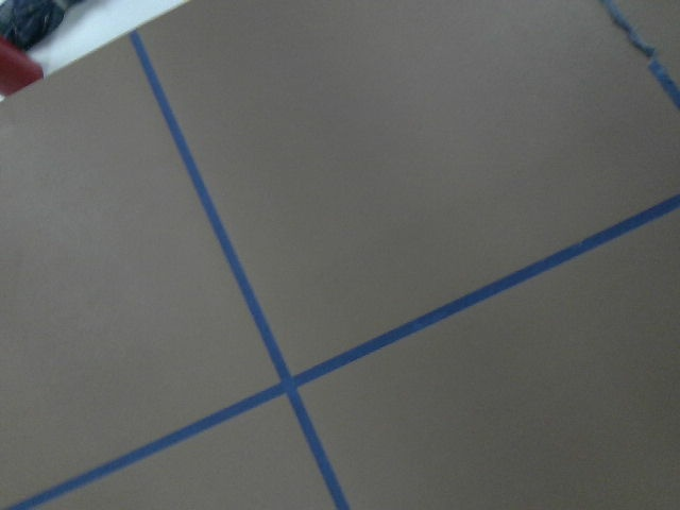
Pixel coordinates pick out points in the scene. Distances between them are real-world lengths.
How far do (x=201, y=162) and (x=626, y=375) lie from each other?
40.2 centimetres

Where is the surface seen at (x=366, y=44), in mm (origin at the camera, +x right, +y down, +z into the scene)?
(24, -201, 465)

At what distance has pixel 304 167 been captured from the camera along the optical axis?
0.45 metres

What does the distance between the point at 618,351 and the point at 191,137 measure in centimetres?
41.3

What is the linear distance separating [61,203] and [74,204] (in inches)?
0.61

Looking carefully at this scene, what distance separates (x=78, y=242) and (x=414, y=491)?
375mm

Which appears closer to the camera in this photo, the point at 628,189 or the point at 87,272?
the point at 628,189

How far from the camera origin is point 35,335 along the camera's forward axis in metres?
0.46

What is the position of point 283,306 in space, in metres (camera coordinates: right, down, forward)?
(-0.050, 0.042, 0.426)

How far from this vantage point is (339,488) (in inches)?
15.31

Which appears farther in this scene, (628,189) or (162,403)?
(162,403)

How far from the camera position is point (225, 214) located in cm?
45.2

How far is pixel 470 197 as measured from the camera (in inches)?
16.49

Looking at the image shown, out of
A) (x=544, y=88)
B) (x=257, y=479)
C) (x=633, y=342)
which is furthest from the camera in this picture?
(x=544, y=88)

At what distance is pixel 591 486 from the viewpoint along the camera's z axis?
14.20 inches

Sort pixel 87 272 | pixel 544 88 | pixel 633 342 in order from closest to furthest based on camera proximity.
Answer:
1. pixel 633 342
2. pixel 544 88
3. pixel 87 272

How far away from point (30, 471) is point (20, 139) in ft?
1.06

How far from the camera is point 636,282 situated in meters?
0.38

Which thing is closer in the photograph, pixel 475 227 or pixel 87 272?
pixel 475 227

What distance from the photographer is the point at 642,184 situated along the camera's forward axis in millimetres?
398

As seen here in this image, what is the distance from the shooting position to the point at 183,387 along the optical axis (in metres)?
0.43

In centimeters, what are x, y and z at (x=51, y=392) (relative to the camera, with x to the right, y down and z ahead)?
(-26.1, 12.2, 44.5)

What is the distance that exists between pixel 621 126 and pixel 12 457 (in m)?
0.60
